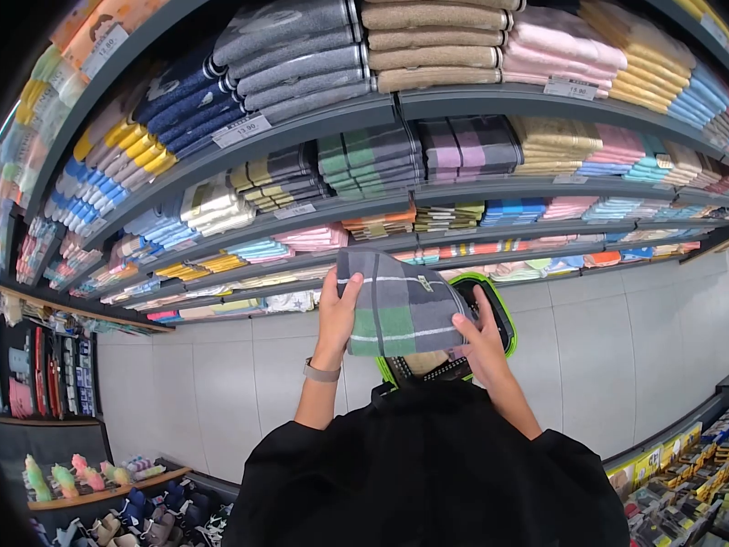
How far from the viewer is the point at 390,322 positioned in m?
0.384

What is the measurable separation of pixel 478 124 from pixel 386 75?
0.284 m

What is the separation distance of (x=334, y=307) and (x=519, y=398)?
30.5cm

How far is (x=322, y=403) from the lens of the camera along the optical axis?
0.395 m

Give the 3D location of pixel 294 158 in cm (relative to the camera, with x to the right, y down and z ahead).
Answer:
(-13.5, -21.7, 48.6)

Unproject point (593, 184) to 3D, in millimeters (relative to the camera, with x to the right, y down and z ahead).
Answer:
(593, -252, 522)

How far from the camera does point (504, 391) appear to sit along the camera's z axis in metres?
0.329

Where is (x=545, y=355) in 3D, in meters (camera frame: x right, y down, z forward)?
(0.989, 0.443, 1.248)

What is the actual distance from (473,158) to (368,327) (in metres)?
0.383

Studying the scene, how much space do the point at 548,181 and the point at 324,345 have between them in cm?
63.2

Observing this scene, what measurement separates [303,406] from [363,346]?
0.137m

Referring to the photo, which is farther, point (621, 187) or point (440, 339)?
point (621, 187)

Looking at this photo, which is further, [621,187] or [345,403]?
[345,403]

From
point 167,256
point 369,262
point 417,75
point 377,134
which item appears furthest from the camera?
point 167,256

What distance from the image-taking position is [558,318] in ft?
4.178

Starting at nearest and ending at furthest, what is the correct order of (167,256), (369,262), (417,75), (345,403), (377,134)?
(417,75)
(369,262)
(377,134)
(167,256)
(345,403)

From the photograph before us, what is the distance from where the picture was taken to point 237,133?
0.368 metres

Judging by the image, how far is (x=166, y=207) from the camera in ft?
1.957

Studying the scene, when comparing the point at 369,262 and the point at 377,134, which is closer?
the point at 369,262

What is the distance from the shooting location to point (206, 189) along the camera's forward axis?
0.594 meters

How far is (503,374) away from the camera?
33.7 cm

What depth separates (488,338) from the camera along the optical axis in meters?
0.353

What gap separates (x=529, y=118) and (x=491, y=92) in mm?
174
